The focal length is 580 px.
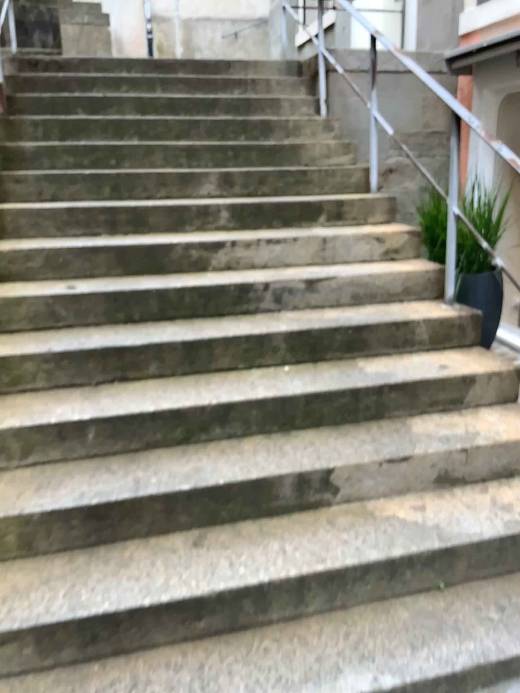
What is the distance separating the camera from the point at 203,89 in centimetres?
457

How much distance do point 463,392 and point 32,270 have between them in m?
2.09

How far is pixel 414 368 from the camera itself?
2574mm

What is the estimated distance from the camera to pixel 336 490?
2.14 meters

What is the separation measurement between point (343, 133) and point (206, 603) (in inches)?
140

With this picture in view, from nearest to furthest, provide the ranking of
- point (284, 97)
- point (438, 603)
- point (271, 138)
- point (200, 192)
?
1. point (438, 603)
2. point (200, 192)
3. point (271, 138)
4. point (284, 97)

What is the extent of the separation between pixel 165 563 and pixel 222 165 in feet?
8.76

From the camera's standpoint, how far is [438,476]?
7.30 feet

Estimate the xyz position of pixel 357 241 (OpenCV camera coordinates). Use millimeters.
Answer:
(566, -563, 3344)

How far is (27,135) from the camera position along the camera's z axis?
3771 mm

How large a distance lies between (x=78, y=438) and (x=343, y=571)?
1078 millimetres

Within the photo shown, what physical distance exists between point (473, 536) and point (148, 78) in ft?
13.7

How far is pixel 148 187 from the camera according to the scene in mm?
3514

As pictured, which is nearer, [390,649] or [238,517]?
[390,649]

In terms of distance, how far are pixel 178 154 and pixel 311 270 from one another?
137cm

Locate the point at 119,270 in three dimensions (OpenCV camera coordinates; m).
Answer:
(-0.70, -0.34, 2.90)

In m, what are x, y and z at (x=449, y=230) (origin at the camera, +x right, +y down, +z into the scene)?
(1.02, -0.58, 3.12)

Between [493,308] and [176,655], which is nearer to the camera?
[176,655]

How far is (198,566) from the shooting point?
184 centimetres

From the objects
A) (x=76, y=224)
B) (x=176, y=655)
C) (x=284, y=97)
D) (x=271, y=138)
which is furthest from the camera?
(x=284, y=97)

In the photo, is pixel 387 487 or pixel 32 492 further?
pixel 387 487

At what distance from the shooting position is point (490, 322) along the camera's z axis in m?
3.60

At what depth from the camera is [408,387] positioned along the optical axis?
2562 mm
